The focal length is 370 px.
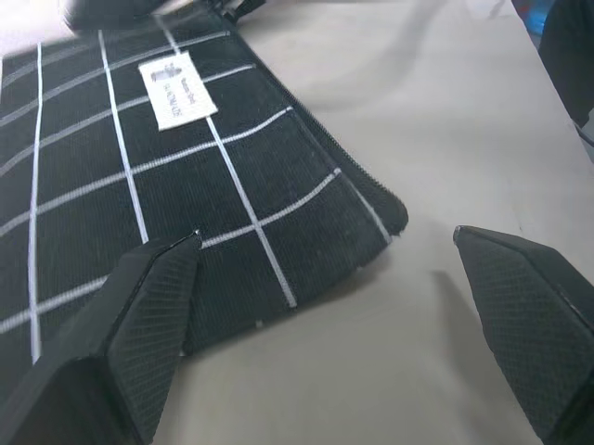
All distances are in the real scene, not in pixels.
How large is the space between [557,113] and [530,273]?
0.110 m

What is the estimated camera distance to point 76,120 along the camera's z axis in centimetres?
14.3

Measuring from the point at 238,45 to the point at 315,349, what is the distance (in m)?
0.138

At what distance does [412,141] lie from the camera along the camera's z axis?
0.144 metres

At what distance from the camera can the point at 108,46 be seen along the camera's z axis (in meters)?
0.174

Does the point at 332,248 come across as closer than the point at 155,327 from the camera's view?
No

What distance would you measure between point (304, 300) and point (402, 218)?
38mm

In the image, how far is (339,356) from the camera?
0.309 feet

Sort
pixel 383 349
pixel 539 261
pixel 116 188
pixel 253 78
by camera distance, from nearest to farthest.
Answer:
pixel 539 261
pixel 383 349
pixel 116 188
pixel 253 78

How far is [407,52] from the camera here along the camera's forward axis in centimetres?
19.1

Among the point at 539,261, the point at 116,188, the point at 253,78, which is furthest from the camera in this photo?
the point at 253,78

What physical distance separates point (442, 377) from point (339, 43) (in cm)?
18.3

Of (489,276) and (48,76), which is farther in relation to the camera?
(48,76)

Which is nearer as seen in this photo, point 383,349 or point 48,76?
point 383,349

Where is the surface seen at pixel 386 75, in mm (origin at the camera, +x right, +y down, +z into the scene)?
(43, -73, 178)

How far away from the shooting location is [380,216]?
10.7 centimetres

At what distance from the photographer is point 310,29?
220mm

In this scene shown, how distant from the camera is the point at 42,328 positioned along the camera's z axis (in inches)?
3.82

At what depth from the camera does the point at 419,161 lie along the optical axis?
13.5 cm

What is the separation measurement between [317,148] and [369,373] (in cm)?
7.0

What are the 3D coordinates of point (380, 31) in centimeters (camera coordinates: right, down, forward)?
(4.7, -11.0, 20.9)

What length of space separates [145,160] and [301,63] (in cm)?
10.7

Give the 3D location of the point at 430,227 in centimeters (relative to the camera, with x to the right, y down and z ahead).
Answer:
(4.1, 0.1, 11.5)
